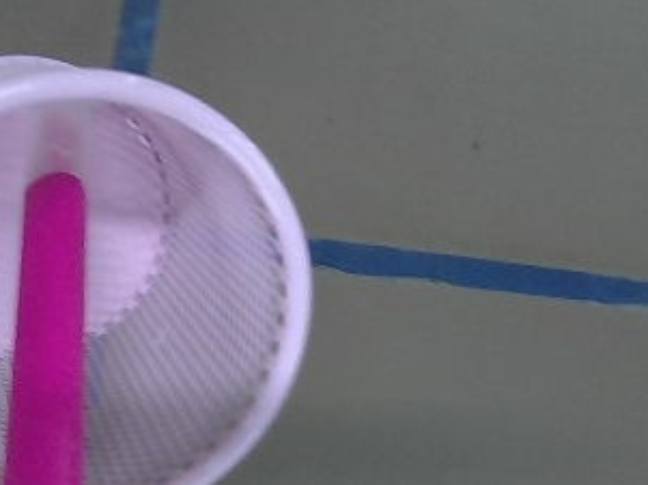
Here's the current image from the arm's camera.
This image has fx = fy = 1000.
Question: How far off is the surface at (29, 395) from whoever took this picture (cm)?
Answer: 19.0 centimetres

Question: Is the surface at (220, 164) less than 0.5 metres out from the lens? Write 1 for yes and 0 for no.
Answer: 1

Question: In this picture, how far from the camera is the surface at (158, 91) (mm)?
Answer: 176 millimetres

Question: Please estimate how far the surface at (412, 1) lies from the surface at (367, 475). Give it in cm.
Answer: 15.0 centimetres

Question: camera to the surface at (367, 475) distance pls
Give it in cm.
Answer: 33.2 centimetres

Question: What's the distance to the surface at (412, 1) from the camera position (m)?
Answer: 0.298 metres

